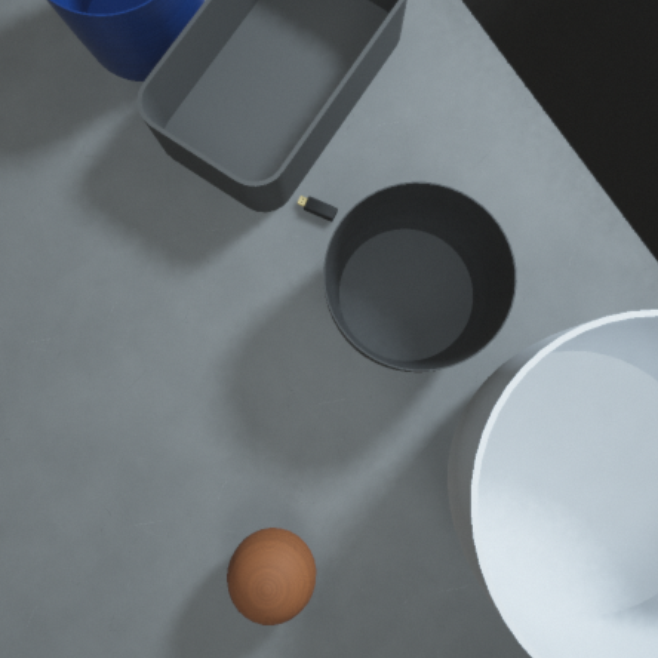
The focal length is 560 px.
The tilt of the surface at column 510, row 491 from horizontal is 0 deg.
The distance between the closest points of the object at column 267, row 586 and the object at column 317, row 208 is 26 cm.
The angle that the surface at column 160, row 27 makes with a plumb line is 3 deg.
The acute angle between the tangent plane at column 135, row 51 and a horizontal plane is 86 deg.
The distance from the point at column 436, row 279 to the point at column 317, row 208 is 12 cm.
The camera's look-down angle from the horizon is 83 deg.
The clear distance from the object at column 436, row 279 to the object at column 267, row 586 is 14 cm.
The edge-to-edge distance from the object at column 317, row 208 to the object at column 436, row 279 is 3 cm.
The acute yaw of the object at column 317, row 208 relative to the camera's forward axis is 62 deg.
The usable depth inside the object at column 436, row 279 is 8 cm.
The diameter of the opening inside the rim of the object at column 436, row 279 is 14 cm.
